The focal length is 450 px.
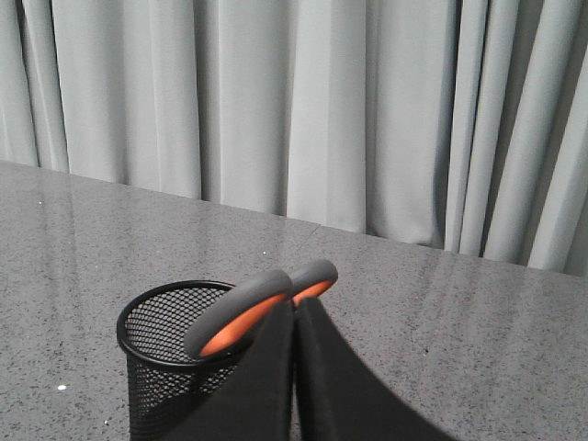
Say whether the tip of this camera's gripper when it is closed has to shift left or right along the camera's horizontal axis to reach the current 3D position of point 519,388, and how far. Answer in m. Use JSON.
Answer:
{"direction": "right", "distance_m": 0.187}

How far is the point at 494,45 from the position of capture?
0.580 meters

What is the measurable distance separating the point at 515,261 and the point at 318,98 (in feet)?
1.249

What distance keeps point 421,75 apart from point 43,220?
1.852 feet

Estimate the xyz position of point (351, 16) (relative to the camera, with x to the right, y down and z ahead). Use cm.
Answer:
(7.2, -26.1, 60.9)

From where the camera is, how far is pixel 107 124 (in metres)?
0.790

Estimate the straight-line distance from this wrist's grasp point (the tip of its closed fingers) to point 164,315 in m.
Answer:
0.214

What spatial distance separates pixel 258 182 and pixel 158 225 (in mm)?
175

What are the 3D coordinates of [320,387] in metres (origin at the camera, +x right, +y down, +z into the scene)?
(0.004, 0.029, 0.074)

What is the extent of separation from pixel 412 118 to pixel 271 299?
0.529 meters

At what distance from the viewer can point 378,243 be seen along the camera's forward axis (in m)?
0.647

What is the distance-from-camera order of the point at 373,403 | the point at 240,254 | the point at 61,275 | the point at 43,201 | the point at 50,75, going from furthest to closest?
the point at 50,75 → the point at 43,201 → the point at 240,254 → the point at 61,275 → the point at 373,403

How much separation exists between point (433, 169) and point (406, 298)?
0.781 ft

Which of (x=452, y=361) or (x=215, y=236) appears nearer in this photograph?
(x=452, y=361)

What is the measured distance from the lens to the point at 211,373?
0.236 m

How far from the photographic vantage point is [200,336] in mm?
198

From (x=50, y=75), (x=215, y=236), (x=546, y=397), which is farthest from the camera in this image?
(x=50, y=75)

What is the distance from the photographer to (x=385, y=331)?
447 millimetres

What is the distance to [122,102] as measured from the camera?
0.798 meters

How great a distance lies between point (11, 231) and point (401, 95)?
56.3 cm

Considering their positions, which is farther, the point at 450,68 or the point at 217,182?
the point at 217,182

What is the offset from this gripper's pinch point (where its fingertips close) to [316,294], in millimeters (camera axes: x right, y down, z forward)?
(9, 10, 106)

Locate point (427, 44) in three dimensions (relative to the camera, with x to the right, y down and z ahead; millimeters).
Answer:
(178, -227, 619)

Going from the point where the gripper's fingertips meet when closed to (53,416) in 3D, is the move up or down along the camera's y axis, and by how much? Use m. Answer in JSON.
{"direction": "down", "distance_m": 0.111}

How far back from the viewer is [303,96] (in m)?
0.668

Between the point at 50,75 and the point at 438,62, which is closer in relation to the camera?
the point at 438,62

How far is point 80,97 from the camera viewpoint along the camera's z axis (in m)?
0.781
